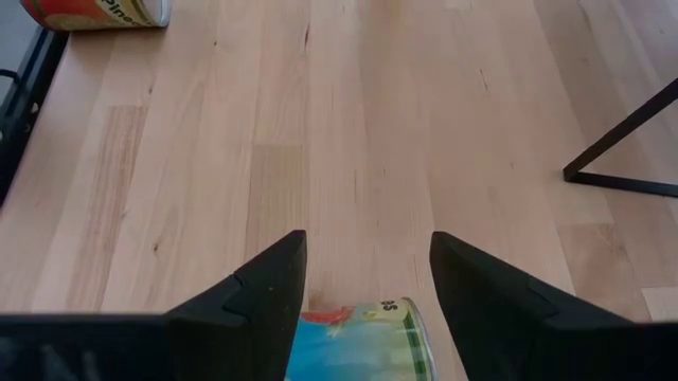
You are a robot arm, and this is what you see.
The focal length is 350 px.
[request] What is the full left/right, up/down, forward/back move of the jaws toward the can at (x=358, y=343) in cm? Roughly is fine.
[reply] left: 0 centimeters, down: 7 centimeters and forward: 4 centimeters
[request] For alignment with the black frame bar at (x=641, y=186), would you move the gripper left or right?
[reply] right
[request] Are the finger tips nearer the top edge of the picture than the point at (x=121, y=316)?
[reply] yes
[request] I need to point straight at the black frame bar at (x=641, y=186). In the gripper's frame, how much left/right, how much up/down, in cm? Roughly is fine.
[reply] right: 23 centimeters and down: 4 centimeters
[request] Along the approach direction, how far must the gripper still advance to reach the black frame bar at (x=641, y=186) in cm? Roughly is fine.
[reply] 16 centimeters
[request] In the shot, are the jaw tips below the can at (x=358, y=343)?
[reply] no
